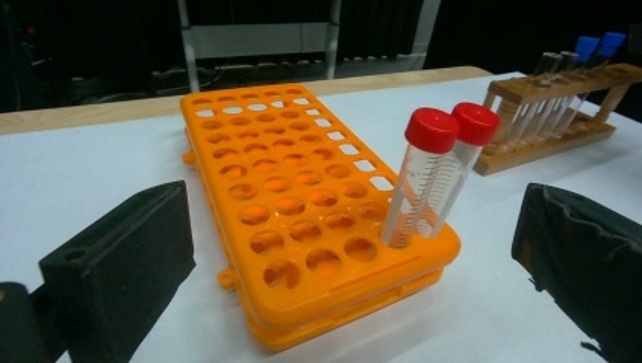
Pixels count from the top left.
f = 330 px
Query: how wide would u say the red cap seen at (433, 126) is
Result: It's about 1.9 cm across.
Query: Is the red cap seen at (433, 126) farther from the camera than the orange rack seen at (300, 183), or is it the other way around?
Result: The orange rack, I'd say.
